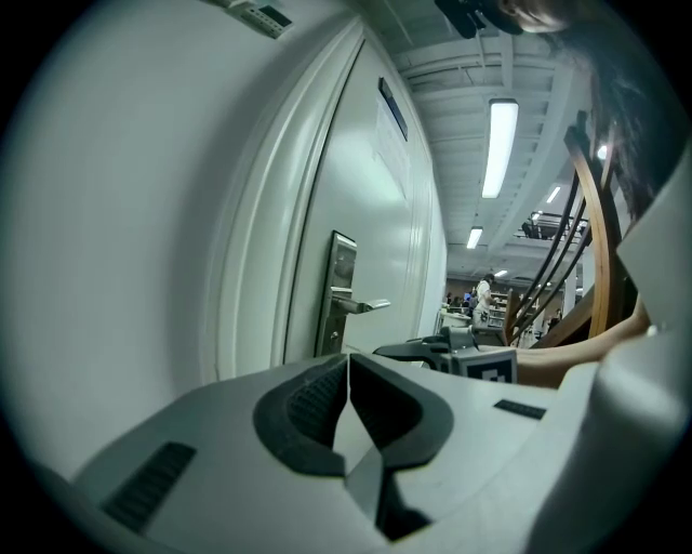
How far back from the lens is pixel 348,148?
~11.5 inches
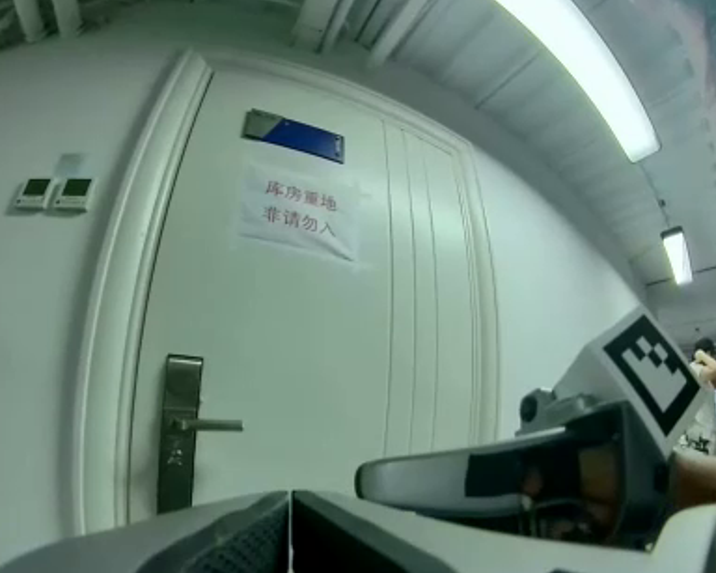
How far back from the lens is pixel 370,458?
~23.2 inches
